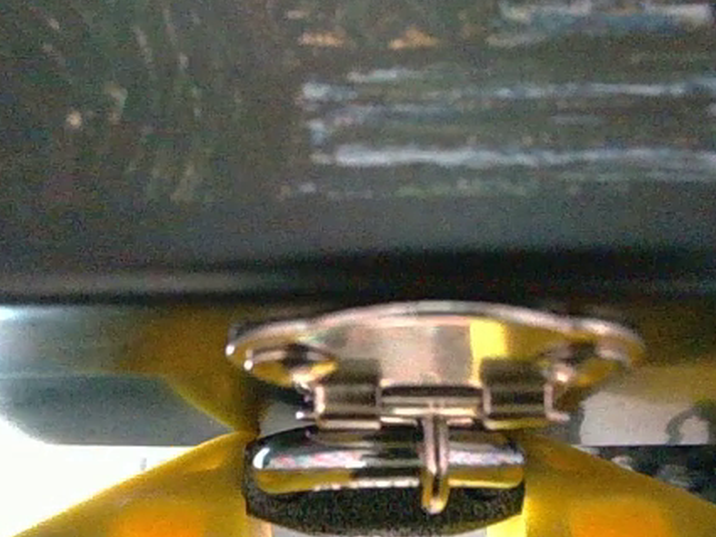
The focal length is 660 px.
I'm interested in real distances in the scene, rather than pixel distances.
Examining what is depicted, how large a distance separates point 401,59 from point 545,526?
4.8cm

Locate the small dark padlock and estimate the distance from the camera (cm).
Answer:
(356, 509), 7.9 cm

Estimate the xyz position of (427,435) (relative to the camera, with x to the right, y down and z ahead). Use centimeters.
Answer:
(0.8, 1.8, 7.3)

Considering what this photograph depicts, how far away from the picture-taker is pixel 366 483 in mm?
77

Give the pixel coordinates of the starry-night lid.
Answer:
(524, 36)

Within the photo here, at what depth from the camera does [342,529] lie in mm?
79

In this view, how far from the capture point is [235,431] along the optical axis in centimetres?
9.1

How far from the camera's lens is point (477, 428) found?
0.07 metres

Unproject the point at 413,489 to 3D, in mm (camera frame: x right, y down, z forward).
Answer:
(6, 25, 78)

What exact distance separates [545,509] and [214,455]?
40 mm

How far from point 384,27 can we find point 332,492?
52 millimetres

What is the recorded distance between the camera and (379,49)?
0.05m

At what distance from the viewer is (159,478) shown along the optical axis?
7.8cm

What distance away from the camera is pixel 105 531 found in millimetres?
70

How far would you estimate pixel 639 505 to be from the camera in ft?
0.23
